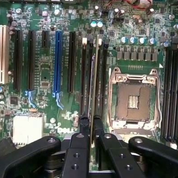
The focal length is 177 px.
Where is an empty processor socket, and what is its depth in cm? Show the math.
Location: (132, 99)
Edge pixels: (131, 121), (135, 83)
Size in pixels = √((135 - 131)² + (121 - 83)²) = 38 px
Actual size ≈ 5.7 cm
Distance = focal length · actual size / size in pixels = 177 · 5.7 / 38 = 26.6 cm
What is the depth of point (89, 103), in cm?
26.4
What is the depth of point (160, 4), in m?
0.258
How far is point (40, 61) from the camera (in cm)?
26.9
